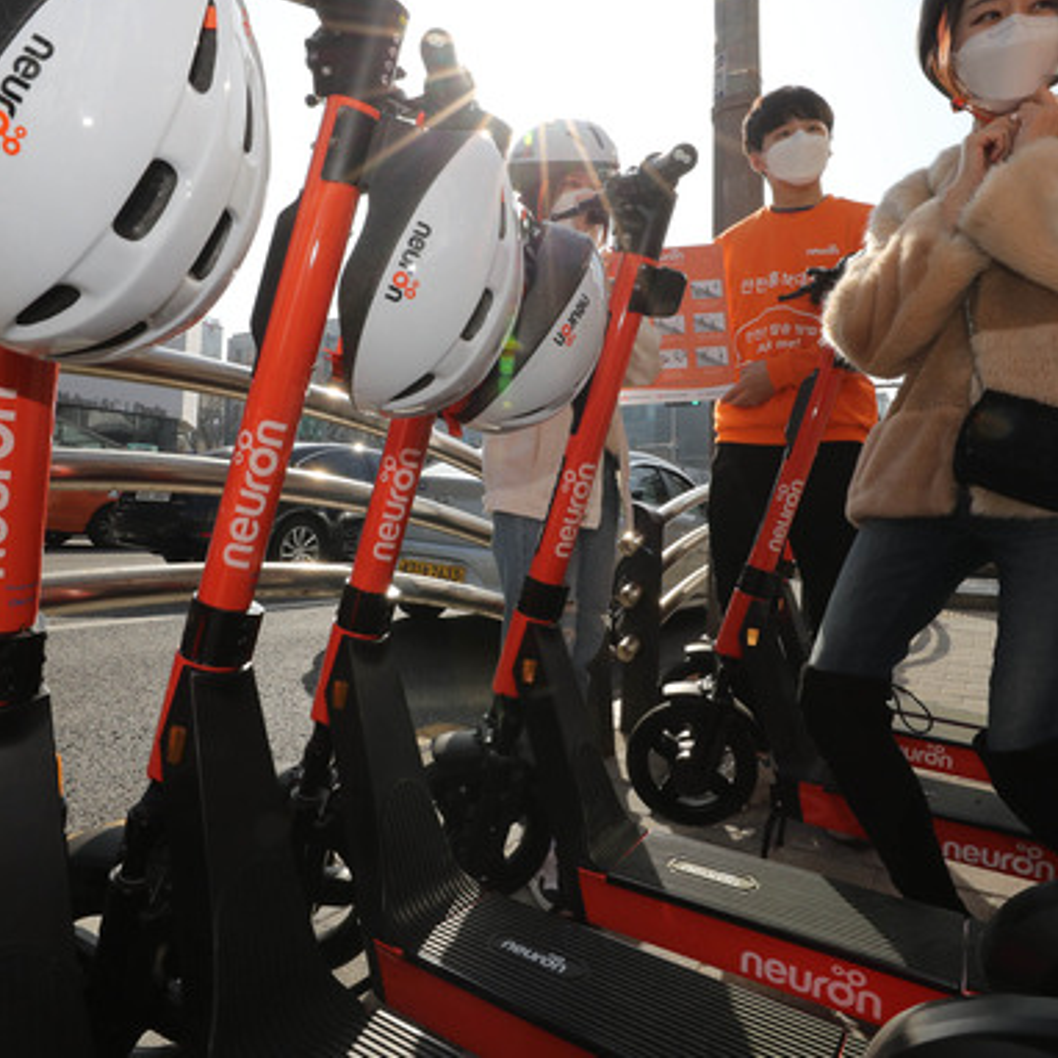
farther one between the black boot seen at x=879, y=782 and point x=283, y=328:
black boot seen at x=879, y=782
the white face mask seen at x=1012, y=59 depth estimate (feet):
4
depth to the black bag seen at x=1034, y=450 (feet):
4
nearer of point x=918, y=317 and point x=54, y=322:
point x=54, y=322
est. distance the black boot seen at x=879, y=782 to point x=54, y=322 (feet):
4
point x=59, y=101 depth value (feet):
3
